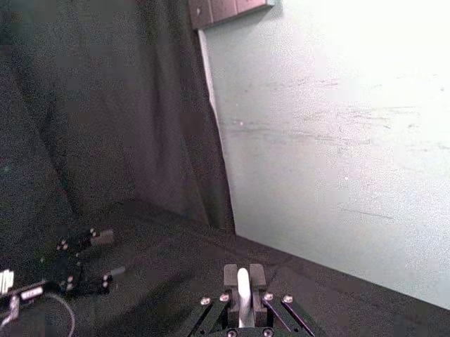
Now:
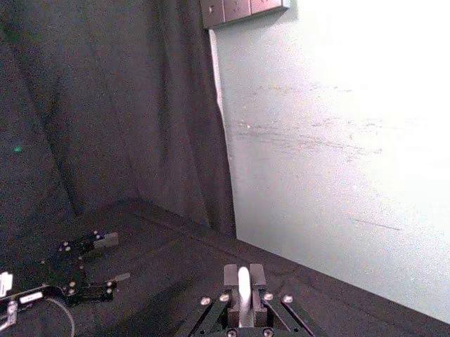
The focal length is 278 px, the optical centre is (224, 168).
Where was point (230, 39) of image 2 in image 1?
[219, 39]
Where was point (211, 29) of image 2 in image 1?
[200, 30]
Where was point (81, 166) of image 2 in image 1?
[79, 169]
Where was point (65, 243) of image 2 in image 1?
[63, 242]
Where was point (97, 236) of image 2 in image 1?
[93, 233]
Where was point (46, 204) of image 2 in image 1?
[46, 208]
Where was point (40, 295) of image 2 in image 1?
[40, 290]
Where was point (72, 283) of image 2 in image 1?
[70, 279]
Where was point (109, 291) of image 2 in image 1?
[105, 284]
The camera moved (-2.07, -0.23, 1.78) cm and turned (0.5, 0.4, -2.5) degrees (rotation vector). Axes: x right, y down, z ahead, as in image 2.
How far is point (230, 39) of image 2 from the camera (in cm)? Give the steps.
Same point in image 1: (219, 39)
Lens distortion: small
Corrected for the turn = (219, 39) rotated by (-0.5, -0.4, 2.5) degrees = (223, 42)
Disparity in x = 223 − 230 = -7 px, too small to triangulate
Depth by eye ≈ 79.5 cm
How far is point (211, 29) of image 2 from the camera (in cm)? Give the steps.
Same point in image 1: (200, 30)
Lens distortion: small
Corrected for the turn = (200, 30) rotated by (-0.5, -0.4, 2.5) degrees = (204, 32)
Disparity in x = 204 − 211 = -7 px, too small to triangulate
Depth by eye ≈ 81.3 cm
